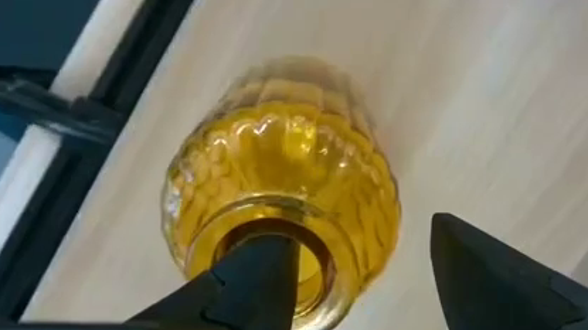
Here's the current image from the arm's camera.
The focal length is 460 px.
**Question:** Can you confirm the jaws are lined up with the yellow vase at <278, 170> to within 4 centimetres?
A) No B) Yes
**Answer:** B) Yes

